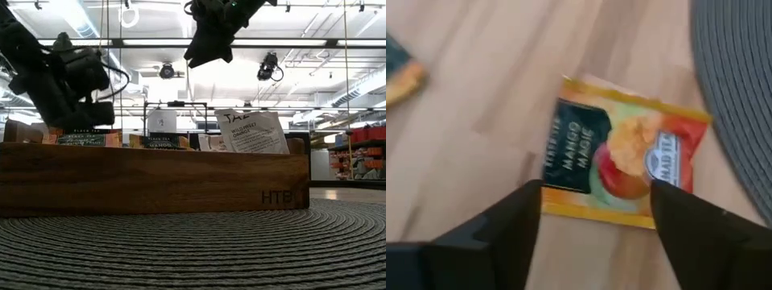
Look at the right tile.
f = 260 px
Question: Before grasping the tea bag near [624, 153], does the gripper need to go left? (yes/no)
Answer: no

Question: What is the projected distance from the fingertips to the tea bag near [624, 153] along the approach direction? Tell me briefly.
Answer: Close to 0.024 metres.

